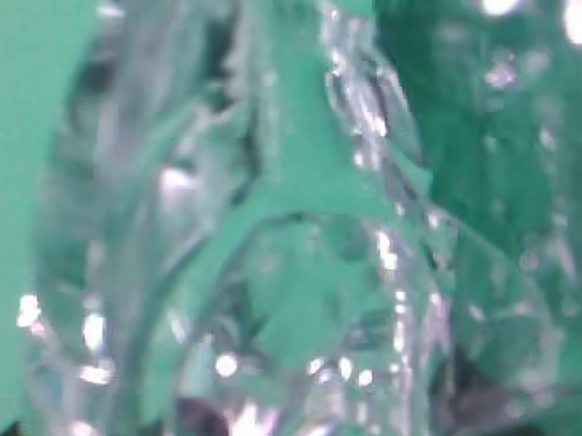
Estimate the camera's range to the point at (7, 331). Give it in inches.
8.8
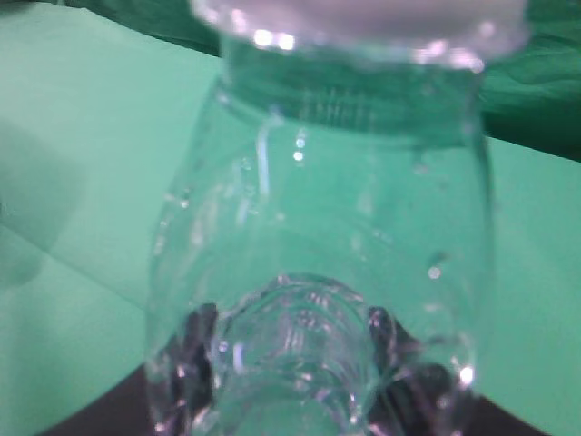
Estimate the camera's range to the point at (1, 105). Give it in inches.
18.0
